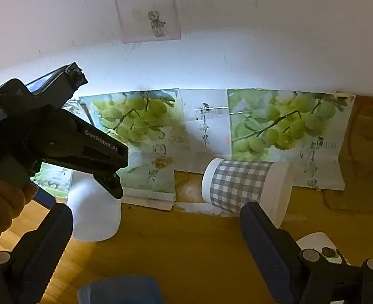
Of the surface at (255, 72) and the white wall @ (313, 17), the one in front from the camera's view is the white wall @ (313, 17).
Seen from the camera, of the surface at (302, 190) and the pink-bordered drawing @ (148, 11) the further one is the surface at (302, 190).
Between the surface at (271, 149) and the surface at (285, 43), the lens is nearest to the surface at (285, 43).
The surface at (343, 4) is at a depth of 176 mm.
